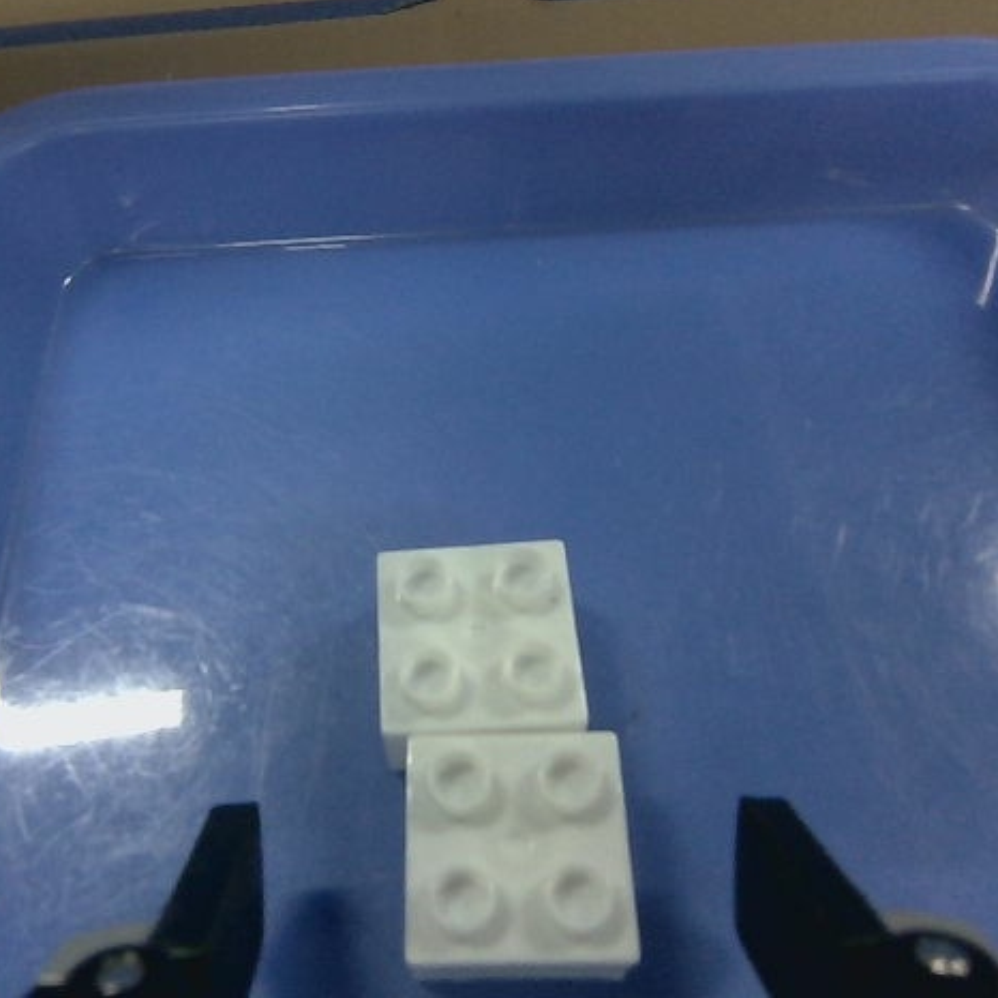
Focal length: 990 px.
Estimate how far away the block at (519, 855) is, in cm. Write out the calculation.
Actual size ≈ 3.2 cm
Endpoints: (407, 855), (628, 855)
Apparent size = 628 − 407 = 221 px
Distance from the camera = focal length × actual size ÷ apparent size = 990 × 3.2 ÷ 221 = 14.3 cm
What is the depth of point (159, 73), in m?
0.281
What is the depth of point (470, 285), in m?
0.229
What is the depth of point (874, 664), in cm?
17.6
